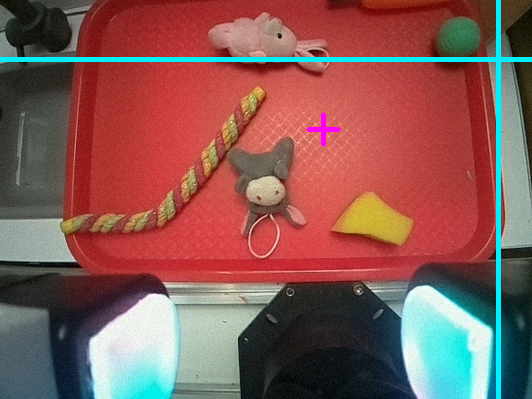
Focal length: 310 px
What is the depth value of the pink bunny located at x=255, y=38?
290 mm
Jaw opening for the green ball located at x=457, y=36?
42 mm
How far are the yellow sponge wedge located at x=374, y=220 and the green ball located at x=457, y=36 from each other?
198 mm
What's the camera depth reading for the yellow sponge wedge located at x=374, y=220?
273 mm
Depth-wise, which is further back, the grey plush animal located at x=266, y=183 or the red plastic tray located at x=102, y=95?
The red plastic tray
